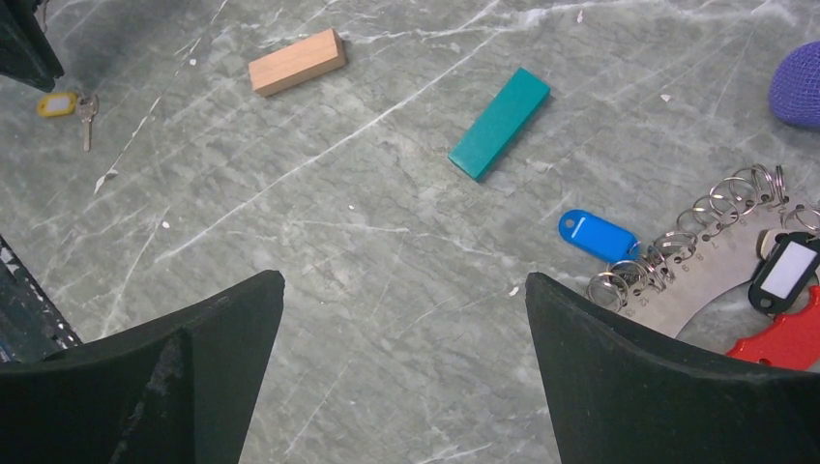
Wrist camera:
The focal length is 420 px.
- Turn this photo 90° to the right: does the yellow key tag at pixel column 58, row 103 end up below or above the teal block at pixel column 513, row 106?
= above
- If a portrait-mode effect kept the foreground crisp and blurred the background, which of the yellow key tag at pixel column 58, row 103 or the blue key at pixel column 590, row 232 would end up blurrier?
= the yellow key tag
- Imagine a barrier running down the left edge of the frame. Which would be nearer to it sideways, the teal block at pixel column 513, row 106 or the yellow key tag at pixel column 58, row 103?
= the yellow key tag
